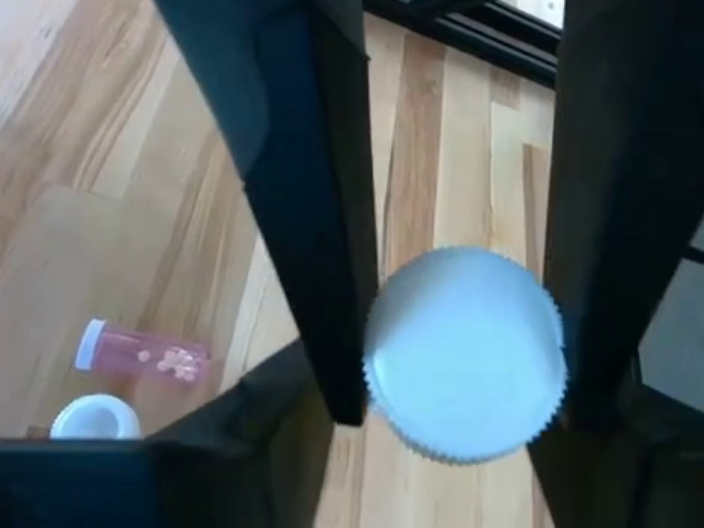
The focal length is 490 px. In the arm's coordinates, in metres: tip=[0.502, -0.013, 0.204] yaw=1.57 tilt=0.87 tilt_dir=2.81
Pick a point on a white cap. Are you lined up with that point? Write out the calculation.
White cap: at (464, 355)
Spot straight below the gripper: (433, 345)
Offset right in the image ~ -0.015 m (measured parallel to the ground, though from here the point appears right of the landing spot)
Offset up in the image ~ -0.014 m
Image right, in the arm's axes = (cos(yaw), sin(yaw)) = (cos(1.57), sin(1.57)) = (0.001, 1.000)
Image up, in the arm's axes = (-sin(yaw), cos(yaw)) = (-1.000, 0.001)
Move = offset right * image right + offset up * image up = -0.015 * (0.001, 1.000) + (-0.014) * (-1.000, 0.001) = (0.014, -0.015) m
Target = tip + move = (0.502, -0.013) + (0.014, -0.015) = (0.516, -0.028) m
Length of the move = sqrt(0.014**2 + (-0.015)**2) = 0.021 m
Lined up (within 0.02 m)? 0.021 >= 0.02, so no
